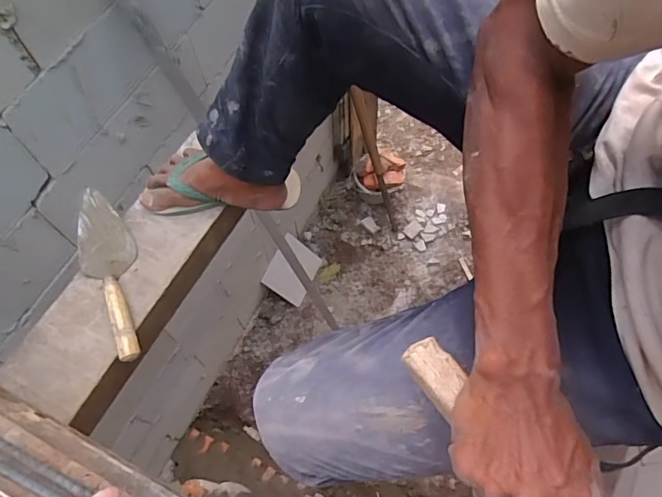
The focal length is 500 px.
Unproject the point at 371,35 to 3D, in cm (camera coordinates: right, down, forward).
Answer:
(3.6, -19.0, 44.3)

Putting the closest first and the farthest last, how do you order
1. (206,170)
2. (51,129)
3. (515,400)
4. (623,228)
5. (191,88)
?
(515,400) → (623,228) → (206,170) → (51,129) → (191,88)

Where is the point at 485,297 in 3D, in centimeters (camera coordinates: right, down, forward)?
(11.3, 3.6, 36.2)

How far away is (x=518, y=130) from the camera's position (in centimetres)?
34.2

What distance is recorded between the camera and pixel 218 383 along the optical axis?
235.6 cm

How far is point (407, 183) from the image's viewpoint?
281.0 cm

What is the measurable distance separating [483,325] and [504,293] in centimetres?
2.8

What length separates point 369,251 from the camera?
8.947 ft

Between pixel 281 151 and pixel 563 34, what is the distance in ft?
1.47

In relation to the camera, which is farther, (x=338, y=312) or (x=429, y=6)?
(x=338, y=312)

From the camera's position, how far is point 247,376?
2.41 meters

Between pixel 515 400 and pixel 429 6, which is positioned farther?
pixel 429 6

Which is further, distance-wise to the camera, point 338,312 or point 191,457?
point 338,312

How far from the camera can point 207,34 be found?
1.33 meters

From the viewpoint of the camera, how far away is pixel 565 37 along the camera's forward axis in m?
0.29

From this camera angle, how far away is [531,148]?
34.4 centimetres

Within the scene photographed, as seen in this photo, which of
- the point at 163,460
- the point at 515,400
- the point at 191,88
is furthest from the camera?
the point at 163,460

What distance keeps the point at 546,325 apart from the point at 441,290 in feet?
7.55

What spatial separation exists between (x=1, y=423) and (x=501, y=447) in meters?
0.47

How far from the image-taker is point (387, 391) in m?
0.47

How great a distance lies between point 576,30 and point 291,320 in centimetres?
232.2

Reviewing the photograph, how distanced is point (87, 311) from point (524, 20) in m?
0.71

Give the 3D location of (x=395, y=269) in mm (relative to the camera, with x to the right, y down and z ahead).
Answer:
(348, 111, 2665)
